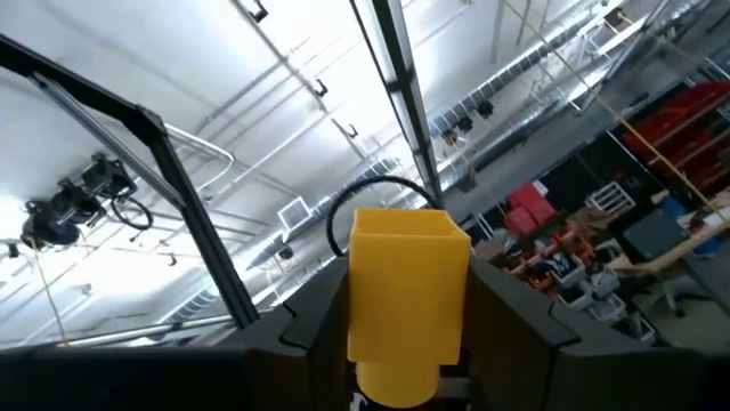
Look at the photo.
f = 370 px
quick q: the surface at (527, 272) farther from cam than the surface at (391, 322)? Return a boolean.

true

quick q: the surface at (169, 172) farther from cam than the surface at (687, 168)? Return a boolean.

false

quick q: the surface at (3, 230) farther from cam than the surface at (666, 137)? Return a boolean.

false

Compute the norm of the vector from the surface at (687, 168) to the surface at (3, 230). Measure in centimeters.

~651 cm

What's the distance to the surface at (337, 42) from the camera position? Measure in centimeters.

~275 cm

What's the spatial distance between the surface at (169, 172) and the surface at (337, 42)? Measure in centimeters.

~235 cm

